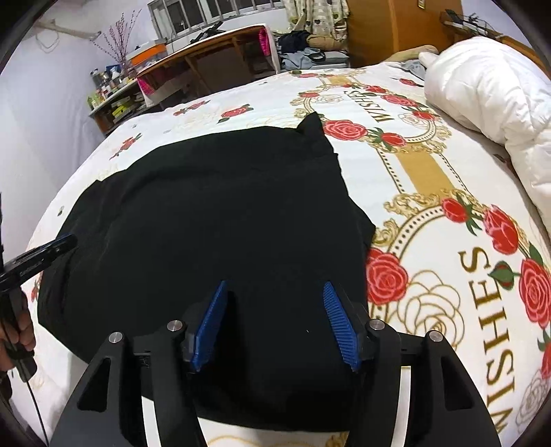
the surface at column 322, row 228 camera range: 15.6 cm.
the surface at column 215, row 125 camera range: 51.6 cm.
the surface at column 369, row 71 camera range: 67.2 cm.
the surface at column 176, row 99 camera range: 123.0 cm.
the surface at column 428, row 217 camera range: 22.3 cm.
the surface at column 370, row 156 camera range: 30.9 cm.
